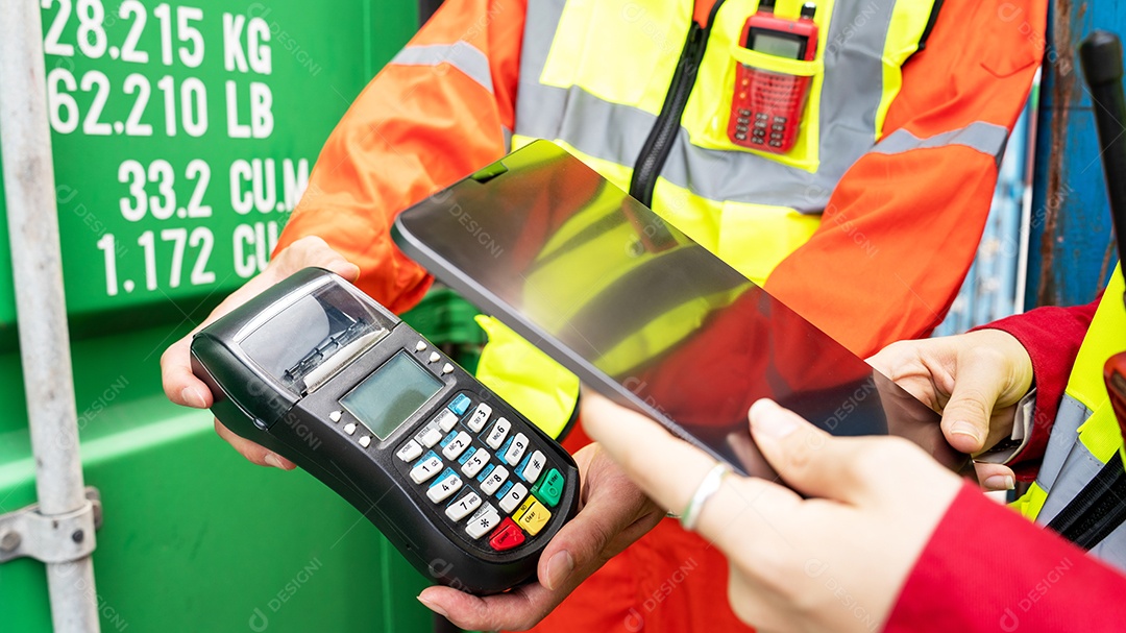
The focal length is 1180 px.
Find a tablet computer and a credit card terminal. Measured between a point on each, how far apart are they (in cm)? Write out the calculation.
Tablet computer: pixel (644, 308), depth: about 45.8 cm
Credit card terminal: pixel (391, 431), depth: about 49.5 cm
Offset in the image plane: about 11.5 cm
Depth offset = 49.5 - 45.8 = 3.7 cm
Total distance = sqrt(offset in the image plane^2 + depth offset^2) = sqrt(11.5^2 + 3.7^2) = 12.1 cm
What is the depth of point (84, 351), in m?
0.61
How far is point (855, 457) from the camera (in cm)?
38.1
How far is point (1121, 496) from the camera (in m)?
0.49
